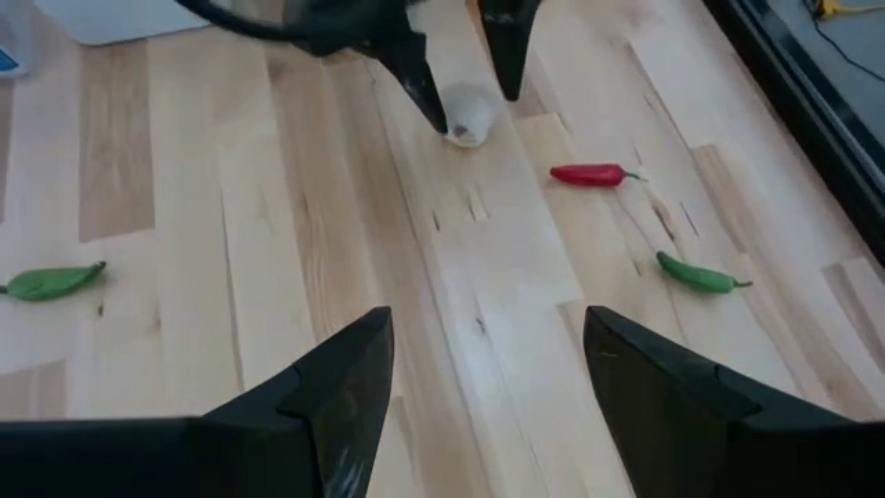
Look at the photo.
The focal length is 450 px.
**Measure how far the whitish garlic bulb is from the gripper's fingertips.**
255 mm

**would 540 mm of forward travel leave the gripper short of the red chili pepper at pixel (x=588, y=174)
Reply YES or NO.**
NO

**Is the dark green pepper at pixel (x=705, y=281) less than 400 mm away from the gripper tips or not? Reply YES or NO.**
YES

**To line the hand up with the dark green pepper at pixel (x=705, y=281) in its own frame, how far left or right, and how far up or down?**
160 mm to the right, 67 mm down

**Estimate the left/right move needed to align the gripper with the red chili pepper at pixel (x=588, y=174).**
89 mm to the right

